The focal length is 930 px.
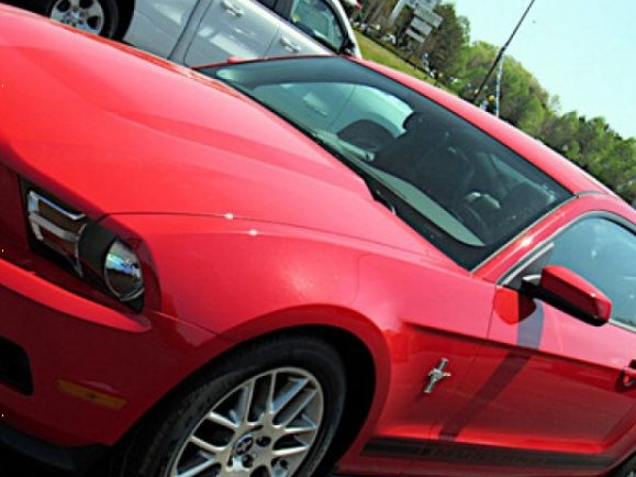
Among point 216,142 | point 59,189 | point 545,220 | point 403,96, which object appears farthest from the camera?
point 403,96

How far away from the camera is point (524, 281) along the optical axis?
337cm

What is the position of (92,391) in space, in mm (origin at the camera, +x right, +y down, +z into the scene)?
(-569, 387, 2318)

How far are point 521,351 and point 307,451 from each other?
0.90 meters

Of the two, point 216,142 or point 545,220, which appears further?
point 545,220

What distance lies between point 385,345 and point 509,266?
2.59 feet

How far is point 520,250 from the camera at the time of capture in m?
3.41

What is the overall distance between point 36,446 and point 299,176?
117cm

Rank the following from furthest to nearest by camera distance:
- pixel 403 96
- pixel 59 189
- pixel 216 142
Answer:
1. pixel 403 96
2. pixel 216 142
3. pixel 59 189

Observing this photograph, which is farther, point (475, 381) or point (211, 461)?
point (475, 381)

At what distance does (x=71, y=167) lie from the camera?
2.39 metres

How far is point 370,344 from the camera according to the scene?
270 cm

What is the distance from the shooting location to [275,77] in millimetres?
4305

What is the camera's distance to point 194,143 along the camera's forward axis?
2834 millimetres

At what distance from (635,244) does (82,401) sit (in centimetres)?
285

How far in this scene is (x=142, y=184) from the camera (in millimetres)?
2448

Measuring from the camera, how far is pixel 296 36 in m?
9.78

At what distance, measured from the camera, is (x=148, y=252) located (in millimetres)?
2298

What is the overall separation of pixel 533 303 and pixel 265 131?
3.78 ft

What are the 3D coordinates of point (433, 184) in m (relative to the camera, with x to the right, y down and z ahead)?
(0.45, -0.21, 3.65)

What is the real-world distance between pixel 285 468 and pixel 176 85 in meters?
1.48

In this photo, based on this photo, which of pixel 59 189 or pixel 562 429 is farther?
pixel 562 429

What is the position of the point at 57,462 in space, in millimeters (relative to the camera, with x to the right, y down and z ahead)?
(-680, 584, 2391)
